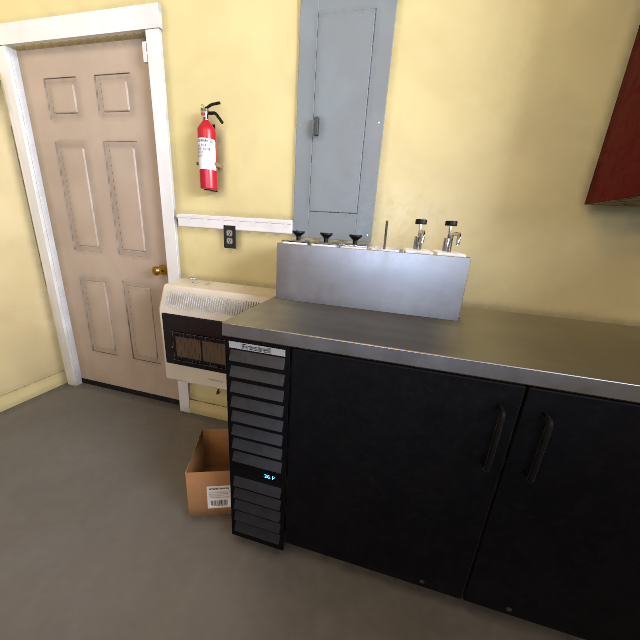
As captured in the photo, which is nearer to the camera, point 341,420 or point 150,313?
point 341,420

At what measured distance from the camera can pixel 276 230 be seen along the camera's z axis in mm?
1437

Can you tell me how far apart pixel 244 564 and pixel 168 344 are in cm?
106.4

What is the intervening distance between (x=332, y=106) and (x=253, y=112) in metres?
0.376

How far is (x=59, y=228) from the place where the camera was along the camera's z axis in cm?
184.4

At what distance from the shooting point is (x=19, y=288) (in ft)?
6.018

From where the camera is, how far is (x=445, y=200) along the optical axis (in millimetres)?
1235

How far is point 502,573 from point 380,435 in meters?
0.576

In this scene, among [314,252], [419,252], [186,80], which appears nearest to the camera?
[419,252]

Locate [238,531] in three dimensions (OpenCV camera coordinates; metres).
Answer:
(-0.317, 0.823, 1.131)

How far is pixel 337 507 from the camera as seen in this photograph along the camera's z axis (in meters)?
0.988

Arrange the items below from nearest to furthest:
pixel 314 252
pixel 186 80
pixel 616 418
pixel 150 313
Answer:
pixel 616 418 → pixel 314 252 → pixel 186 80 → pixel 150 313

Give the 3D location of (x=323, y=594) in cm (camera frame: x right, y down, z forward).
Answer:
(1.2, 95.6, 101.2)

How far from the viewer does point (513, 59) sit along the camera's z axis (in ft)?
3.476

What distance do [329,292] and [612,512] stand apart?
3.381 ft

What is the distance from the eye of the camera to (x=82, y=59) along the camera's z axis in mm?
1504

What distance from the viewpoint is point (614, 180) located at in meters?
0.974

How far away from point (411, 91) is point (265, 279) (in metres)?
1.032

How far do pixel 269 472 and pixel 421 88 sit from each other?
1571 millimetres

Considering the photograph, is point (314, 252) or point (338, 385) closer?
point (338, 385)

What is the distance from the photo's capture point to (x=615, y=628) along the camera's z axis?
0.845 m

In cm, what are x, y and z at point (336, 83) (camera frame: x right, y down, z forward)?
(6.8, -98.0, 120.5)

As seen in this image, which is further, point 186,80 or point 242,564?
point 186,80
